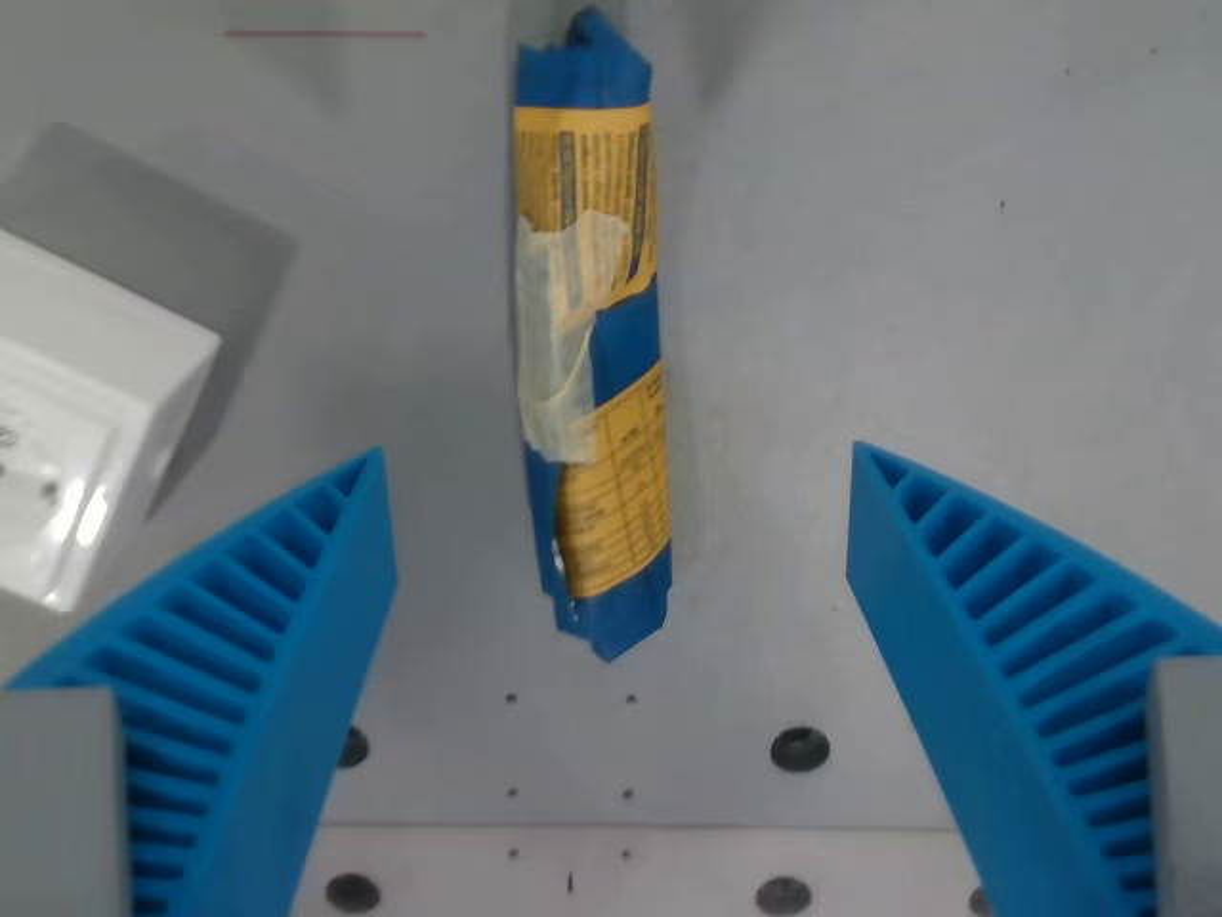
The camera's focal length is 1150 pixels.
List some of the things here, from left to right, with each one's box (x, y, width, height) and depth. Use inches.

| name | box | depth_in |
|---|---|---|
| white box | [0, 231, 220, 380] | 10.0 |
| blue and yellow wrapper | [514, 10, 158, 651] | 9.6 |

